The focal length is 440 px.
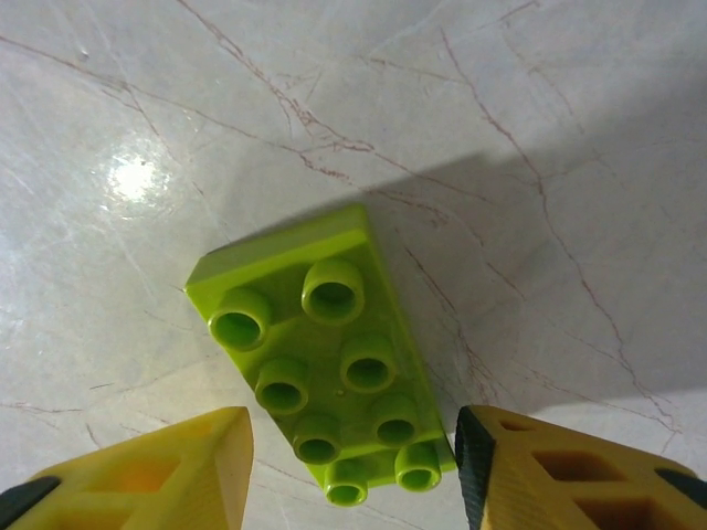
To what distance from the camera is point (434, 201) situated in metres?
0.072

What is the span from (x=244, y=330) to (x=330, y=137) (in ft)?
0.113

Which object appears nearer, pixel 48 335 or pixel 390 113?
pixel 390 113

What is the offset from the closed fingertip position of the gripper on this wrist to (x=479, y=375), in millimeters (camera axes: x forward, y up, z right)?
(0, 11, 27)

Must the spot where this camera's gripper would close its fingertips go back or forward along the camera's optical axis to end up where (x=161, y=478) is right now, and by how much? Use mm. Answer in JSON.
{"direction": "back", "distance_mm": 22}

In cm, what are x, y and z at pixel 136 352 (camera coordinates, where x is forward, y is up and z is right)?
(9.1, -1.8, -4.5)

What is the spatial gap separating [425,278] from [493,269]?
0.012m

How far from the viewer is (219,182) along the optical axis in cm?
7.1

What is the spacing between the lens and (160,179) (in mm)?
71

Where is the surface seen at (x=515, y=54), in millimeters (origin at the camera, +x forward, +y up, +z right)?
(60, 30, 23)

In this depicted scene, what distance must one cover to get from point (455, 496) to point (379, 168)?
9.5 centimetres

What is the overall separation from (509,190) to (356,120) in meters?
0.028

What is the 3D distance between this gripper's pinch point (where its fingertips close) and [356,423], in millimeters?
8

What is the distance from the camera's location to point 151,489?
0.072m

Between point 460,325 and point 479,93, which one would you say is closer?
point 479,93

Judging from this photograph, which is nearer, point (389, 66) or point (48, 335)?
point (389, 66)

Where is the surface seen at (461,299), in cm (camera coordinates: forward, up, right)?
(8.3, -0.6, 2.1)

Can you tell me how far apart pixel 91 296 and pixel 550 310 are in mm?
89

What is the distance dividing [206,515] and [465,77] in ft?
0.248

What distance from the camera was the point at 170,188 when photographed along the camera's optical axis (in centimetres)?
7.1

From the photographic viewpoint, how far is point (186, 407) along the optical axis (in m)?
0.100

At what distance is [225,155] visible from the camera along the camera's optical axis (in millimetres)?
68

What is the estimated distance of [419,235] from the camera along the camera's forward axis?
0.076 m

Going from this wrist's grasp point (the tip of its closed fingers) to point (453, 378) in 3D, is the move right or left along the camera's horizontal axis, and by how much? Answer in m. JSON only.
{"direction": "right", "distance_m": 0.021}

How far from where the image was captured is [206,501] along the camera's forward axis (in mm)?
65
